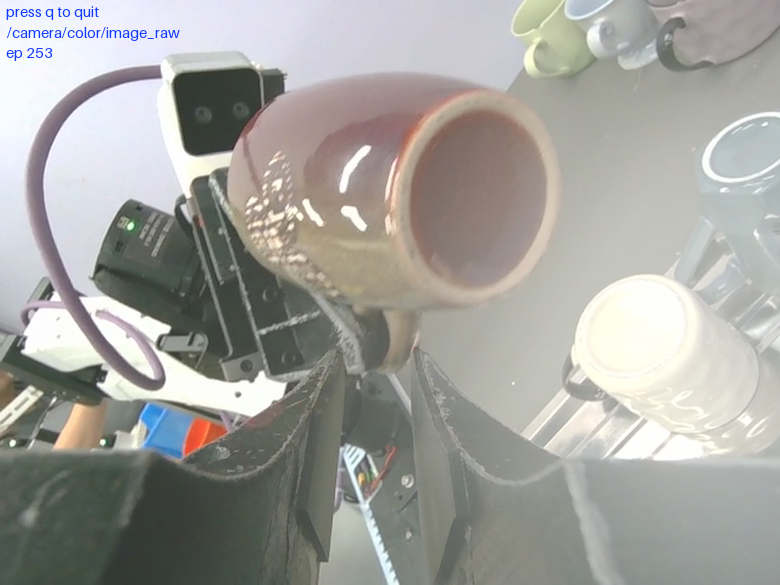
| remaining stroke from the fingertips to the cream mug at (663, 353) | 74 mm |
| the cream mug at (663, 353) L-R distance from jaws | 167 mm right |
